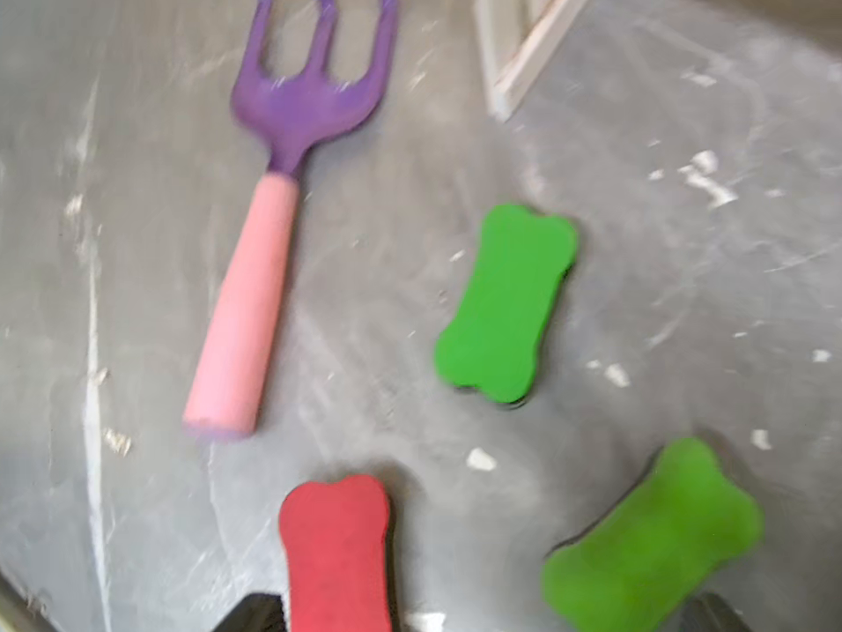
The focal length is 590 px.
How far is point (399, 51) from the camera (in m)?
0.289
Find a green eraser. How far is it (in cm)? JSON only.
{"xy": [615, 582], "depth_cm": 18.8}
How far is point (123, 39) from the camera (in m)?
0.311
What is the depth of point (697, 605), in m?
0.090
